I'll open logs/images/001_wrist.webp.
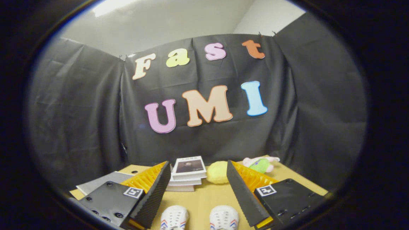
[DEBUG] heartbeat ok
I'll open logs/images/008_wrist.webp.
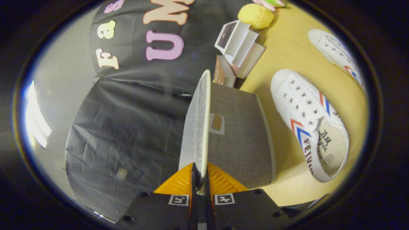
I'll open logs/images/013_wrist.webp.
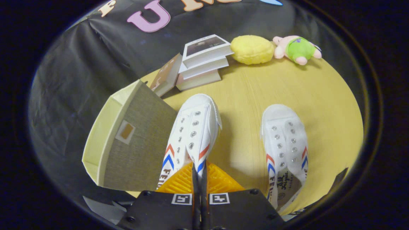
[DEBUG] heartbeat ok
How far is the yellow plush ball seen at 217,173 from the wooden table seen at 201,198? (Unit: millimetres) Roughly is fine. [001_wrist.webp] 167mm
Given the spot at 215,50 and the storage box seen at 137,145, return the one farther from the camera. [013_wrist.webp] the spot at 215,50
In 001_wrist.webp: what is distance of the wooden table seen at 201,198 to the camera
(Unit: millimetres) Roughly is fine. 371mm
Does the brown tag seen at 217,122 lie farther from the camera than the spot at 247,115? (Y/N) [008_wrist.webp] N
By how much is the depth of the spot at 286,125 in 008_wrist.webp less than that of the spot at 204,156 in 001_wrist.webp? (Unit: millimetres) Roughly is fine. 734mm
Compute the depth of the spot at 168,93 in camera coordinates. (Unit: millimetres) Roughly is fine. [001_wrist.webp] 1001mm
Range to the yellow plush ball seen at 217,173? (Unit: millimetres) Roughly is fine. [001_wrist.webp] 491mm
